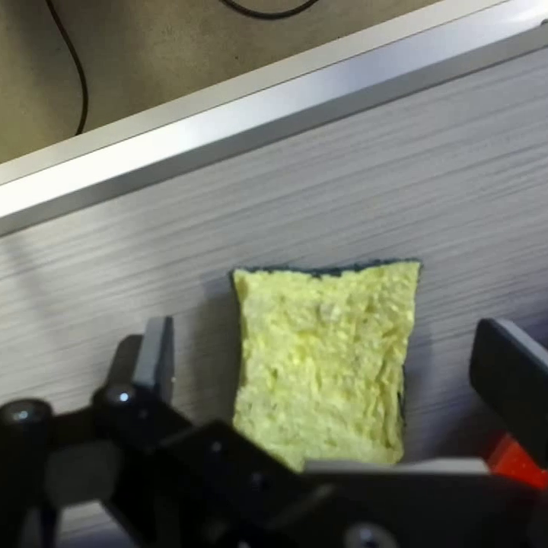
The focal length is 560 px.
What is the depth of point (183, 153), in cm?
16.1
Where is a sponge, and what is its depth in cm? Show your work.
Pixel: (327, 320)
Edge pixels: (241, 366), (403, 365)
Span in pixels = sqrt((403 - 241)^2 + (366 - 365)^2) = 162 px
Actual span: about 4.5 cm
Depth = focal length * actual span / span in pixels = 560 * 4.5 / 162 = 15.6 cm
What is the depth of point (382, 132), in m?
0.152
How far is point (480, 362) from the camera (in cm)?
15.8
